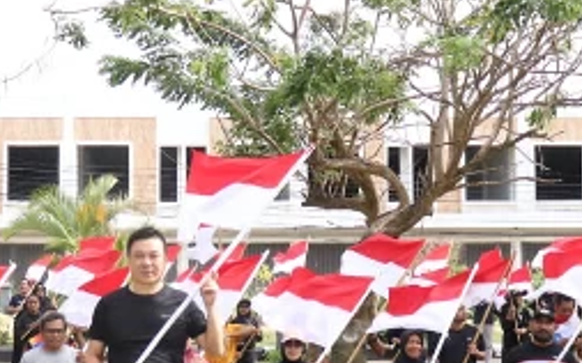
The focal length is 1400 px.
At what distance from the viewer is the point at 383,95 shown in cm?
1376

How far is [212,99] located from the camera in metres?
14.6

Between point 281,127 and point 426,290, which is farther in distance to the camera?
point 281,127

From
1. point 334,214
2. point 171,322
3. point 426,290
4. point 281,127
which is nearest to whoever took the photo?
point 171,322

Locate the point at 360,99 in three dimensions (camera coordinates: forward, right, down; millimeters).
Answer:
(13587, 657, -783)

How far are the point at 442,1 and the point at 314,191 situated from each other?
8.32 feet

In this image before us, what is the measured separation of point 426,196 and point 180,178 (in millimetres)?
35076

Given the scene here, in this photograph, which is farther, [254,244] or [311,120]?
[254,244]

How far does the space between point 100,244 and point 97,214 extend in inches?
682

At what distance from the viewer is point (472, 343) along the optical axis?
14.2 metres

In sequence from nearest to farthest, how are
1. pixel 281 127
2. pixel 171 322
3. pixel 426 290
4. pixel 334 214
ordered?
pixel 171 322, pixel 426 290, pixel 281 127, pixel 334 214

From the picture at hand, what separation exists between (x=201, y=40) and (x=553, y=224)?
3784 cm

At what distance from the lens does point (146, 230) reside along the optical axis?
6.93 metres

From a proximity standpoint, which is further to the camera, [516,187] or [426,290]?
[516,187]

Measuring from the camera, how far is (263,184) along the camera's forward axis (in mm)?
8720

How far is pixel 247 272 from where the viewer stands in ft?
40.9

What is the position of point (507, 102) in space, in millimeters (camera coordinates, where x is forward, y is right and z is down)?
(15100, 2276, -837)

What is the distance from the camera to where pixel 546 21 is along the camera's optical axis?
13.6 meters

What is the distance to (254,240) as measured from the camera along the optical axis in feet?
166

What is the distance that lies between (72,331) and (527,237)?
37132 millimetres

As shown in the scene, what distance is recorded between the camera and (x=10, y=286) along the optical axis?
46.4 meters

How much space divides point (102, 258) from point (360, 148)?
127 inches

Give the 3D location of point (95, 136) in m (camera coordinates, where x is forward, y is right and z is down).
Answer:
(49.99, -7.00, -1.61)
